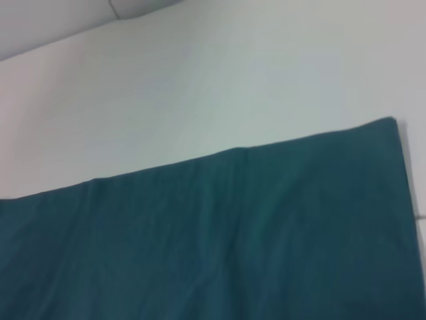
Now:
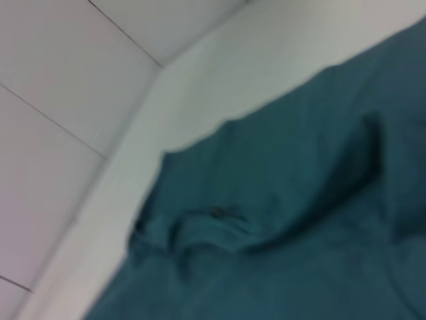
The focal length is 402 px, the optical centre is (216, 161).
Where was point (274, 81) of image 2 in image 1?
[162, 150]
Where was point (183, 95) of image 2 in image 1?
[26, 124]
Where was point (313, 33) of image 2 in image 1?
[214, 102]
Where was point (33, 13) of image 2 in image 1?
out of view
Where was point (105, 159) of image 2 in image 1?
out of view
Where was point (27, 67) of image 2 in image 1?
out of view
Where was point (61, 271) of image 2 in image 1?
out of view
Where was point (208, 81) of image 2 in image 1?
[66, 116]
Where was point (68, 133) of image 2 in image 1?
out of view
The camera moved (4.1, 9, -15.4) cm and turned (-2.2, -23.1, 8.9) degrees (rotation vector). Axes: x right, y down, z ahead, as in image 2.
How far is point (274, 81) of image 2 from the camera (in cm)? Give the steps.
Same point in image 1: (162, 150)
Lens distortion: small
With the camera's turn undone = (162, 150) rotated by (2.2, 23.1, -8.9) degrees = (324, 130)
Parallax in x = 324 - 274 = 50 px
Pixels from centre = 324 - 216 = 108 px
Depth = (focal length * move right - pixels from centre * move ahead) / parallax = (402 * 4.1 - 108 * (-15.4)) / 50 = (1648.2 - (-1663.2)) / 50 = 3311.4 / 50 = 66.2 cm
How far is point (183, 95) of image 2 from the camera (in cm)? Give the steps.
Same point in image 1: (26, 124)
Lens distortion: small
With the camera's turn undone = (26, 124) rotated by (2.2, 23.1, -8.9) degrees = (196, 128)
Parallax in y = 128 - 95 = 33 px
Pixels from centre = 128 - 161 = -33 px
Depth = (focal length * move down - pixels from centre * move ahead) / parallax = (402 * 9 - (-33) * (-15.4)) / 33 = (3618 - 508.2) / 33 = 3109.8 / 33 = 94.2 cm
